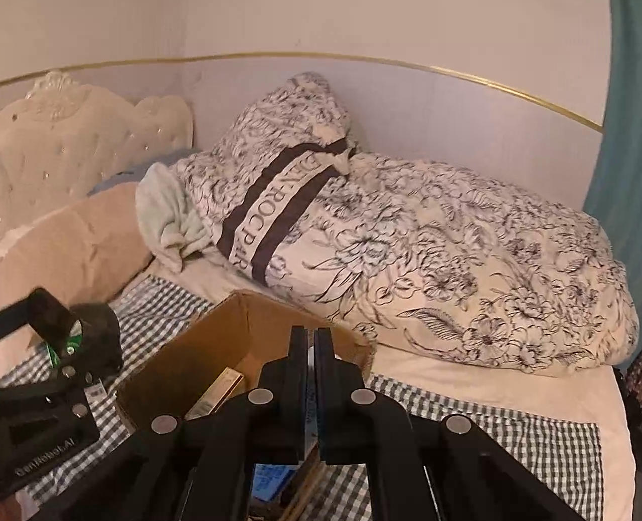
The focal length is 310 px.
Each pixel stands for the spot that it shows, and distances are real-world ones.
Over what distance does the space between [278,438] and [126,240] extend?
0.751m

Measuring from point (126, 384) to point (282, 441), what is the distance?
0.315 metres

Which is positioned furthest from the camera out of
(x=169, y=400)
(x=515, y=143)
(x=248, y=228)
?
(x=515, y=143)

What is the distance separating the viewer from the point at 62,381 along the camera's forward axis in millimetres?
97

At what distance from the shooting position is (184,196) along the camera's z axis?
0.737 meters

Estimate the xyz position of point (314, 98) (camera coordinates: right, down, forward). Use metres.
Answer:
(-0.018, -0.512, 0.888)

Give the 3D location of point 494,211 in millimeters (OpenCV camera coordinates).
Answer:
(429, -118, 674)

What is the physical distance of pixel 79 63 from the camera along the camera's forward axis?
84.8cm

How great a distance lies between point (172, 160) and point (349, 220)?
1.173m

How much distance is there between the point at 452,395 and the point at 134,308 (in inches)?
26.16

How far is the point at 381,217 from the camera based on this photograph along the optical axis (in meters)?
0.616

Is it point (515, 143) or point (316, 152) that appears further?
point (515, 143)

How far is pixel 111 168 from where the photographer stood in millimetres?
1130

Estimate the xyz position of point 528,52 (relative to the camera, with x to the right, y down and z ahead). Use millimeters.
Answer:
(772, -754, 747)

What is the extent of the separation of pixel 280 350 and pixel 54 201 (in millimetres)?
1161

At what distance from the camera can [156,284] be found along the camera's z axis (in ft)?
2.143

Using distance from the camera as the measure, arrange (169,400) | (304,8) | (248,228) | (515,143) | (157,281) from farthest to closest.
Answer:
1. (304,8)
2. (515,143)
3. (157,281)
4. (248,228)
5. (169,400)

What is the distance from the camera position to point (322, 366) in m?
0.094

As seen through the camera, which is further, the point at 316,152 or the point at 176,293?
the point at 316,152

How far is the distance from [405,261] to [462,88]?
32.69 inches

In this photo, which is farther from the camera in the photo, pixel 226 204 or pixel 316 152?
pixel 316 152

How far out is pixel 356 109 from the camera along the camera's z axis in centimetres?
115.5

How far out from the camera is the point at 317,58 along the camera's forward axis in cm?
111.8
